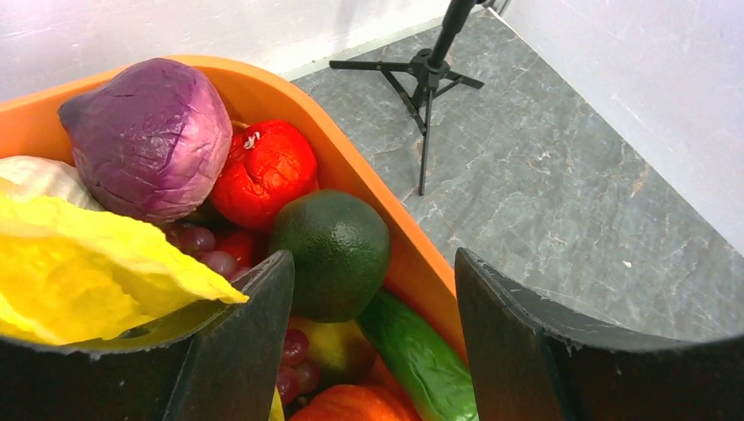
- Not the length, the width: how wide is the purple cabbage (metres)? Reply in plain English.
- About 0.064 metres.
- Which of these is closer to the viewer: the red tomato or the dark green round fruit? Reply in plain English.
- Should be the dark green round fruit.
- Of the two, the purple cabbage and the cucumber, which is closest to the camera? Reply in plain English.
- The purple cabbage is in front.
